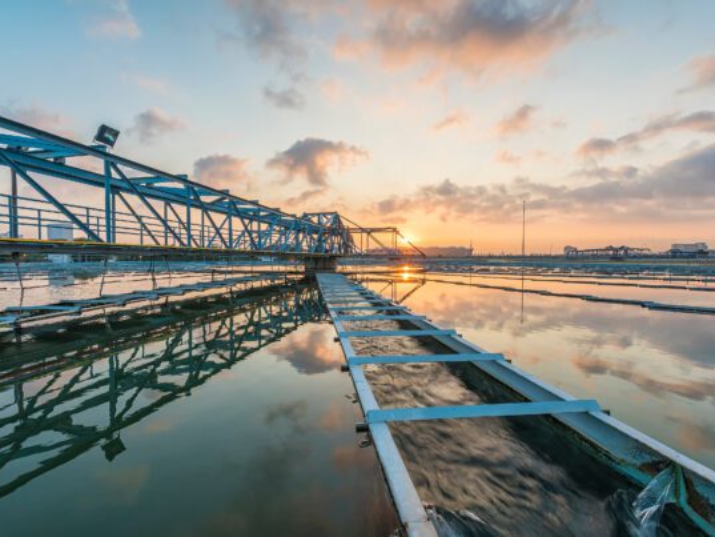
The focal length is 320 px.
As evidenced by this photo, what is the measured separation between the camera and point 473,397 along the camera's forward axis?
17.8ft

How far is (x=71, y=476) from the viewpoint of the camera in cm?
310

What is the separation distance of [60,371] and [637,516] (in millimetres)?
8621

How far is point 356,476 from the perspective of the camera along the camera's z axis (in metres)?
3.23

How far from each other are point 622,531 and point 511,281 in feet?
99.2

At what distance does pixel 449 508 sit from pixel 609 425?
2.06 m

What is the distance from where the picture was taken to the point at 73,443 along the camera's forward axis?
3687mm

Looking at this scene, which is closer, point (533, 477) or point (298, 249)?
point (533, 477)

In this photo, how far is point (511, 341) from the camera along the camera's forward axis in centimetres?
874

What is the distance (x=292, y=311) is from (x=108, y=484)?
10471 millimetres

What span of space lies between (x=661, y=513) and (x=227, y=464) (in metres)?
3.89

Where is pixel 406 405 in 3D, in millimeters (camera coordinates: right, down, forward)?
(747, 2107, 4992)

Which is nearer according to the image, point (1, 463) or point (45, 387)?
point (1, 463)

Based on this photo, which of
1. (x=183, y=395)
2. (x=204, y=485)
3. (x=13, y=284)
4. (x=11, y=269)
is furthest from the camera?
(x=11, y=269)

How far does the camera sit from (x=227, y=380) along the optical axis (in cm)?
572

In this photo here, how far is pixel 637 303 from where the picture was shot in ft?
53.6

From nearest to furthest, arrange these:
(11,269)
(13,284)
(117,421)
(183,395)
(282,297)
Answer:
(117,421) → (183,395) → (282,297) → (13,284) → (11,269)

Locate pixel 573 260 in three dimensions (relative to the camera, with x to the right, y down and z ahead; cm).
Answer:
(4502, -156, 6955)

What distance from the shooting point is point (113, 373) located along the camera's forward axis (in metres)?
5.95

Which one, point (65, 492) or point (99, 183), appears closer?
point (65, 492)

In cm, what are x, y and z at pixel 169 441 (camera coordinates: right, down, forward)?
(-221, 204, 374)

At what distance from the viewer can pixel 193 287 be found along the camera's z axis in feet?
63.8

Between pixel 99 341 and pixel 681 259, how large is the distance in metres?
95.7
